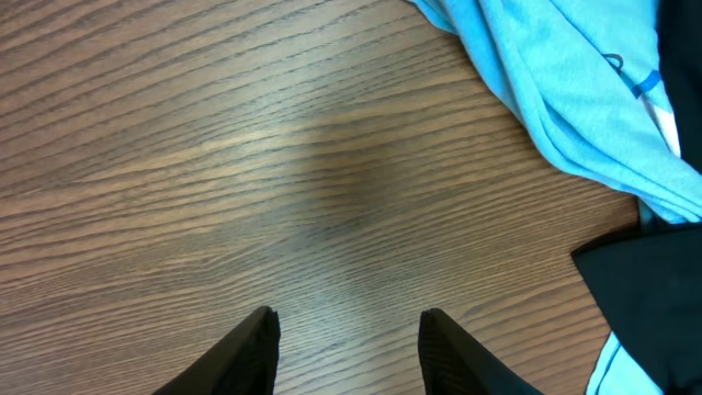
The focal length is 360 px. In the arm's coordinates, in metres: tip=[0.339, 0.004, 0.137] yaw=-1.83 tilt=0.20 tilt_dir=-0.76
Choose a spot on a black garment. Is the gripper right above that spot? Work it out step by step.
Black garment: at (683, 40)
Spot straight below the gripper: (328, 193)
Offset right in the picture ≈ 0.205 m
Offset up in the picture ≈ 0.094 m
Picture right, in the arm's axes = (cos(yaw), sin(yaw)) = (cos(-1.83), sin(-1.83)) = (-0.256, -0.967)
Picture up, in the arm's axes = (-sin(yaw), cos(yaw)) = (0.967, -0.256)
Move = offset right × picture right + offset up × picture up = 0.205 × (-0.256, -0.967) + 0.094 × (0.967, -0.256) = (0.038, -0.222) m
Target = tip + move = (0.339, 0.004) + (0.038, -0.222) = (0.377, -0.218) m
Length of the move = √(0.038² + (-0.222)²) = 0.225 m
Lined up (within 0.02 m)? 0.225 ≥ 0.02, so no
